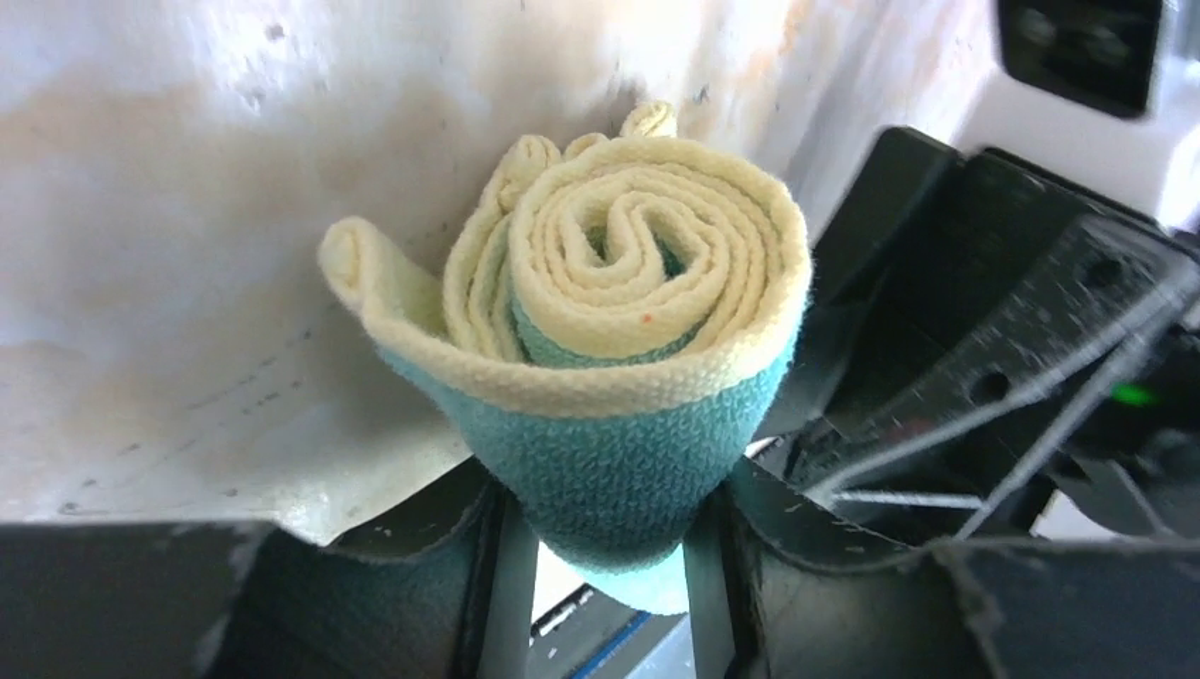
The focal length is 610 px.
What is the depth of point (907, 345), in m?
0.183
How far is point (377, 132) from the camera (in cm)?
9.0
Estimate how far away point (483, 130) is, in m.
0.104
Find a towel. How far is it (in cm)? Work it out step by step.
Position in the image: (593, 343)
Edges: (471, 451), (778, 181)
Size in pixels = √((778 − 471)² + (451 − 181)²) = 409 px
Real size ≈ 6.2 cm
Depth = focal length × real size / size in pixels = 610 × 6.2 / 409 = 9.2 cm
